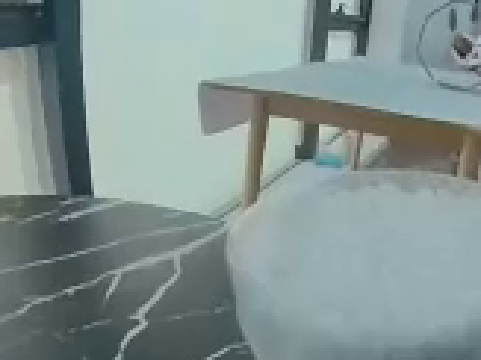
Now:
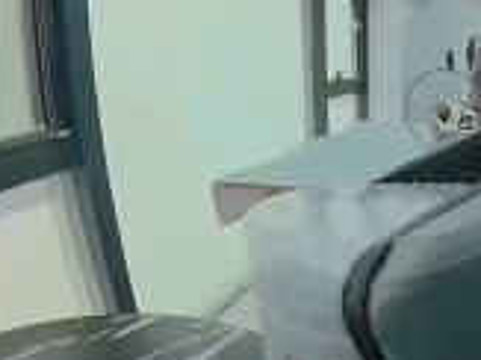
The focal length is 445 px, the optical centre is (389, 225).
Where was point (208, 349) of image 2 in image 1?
[184, 245]
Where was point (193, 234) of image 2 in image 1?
[171, 138]
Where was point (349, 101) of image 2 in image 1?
[348, 37]
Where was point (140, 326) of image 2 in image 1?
[95, 210]
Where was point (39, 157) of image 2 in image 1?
[4, 24]
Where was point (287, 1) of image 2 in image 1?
out of view
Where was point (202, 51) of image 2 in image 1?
out of view
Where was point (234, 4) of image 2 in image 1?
out of view
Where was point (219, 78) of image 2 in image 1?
out of view
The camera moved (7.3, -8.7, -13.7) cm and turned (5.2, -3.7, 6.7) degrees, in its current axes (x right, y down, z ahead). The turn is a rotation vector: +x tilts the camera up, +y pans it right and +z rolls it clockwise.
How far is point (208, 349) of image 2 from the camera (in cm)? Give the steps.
Same point in image 1: (184, 245)
Lens distortion: too large to triangulate
Estimated depth ≈ 55.5 cm
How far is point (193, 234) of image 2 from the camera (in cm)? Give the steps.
Same point in image 1: (171, 138)
Lens distortion: too large to triangulate
Estimated depth ≈ 164.5 cm
